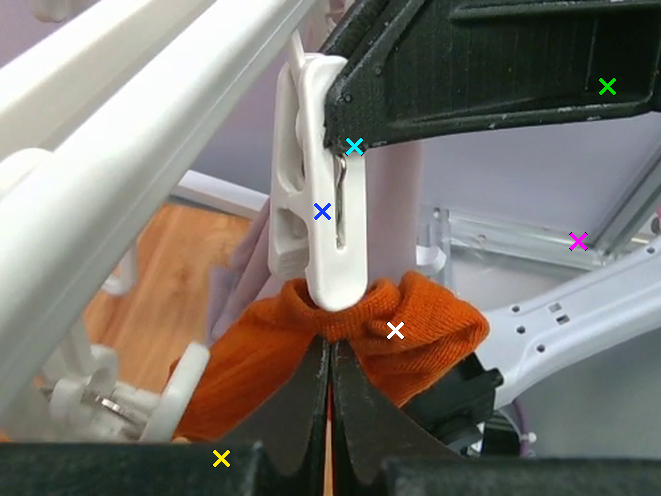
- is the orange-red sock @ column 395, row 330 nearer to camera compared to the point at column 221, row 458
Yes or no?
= no
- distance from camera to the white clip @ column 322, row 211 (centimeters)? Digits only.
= 11.2
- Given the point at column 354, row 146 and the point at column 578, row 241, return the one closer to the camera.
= point at column 354, row 146
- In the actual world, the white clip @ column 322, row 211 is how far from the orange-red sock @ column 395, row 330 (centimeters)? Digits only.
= 4.1
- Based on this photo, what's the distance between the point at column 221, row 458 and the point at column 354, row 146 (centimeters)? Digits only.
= 8.4
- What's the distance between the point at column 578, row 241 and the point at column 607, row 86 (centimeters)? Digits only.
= 60.2
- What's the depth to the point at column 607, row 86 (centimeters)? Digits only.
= 12.7
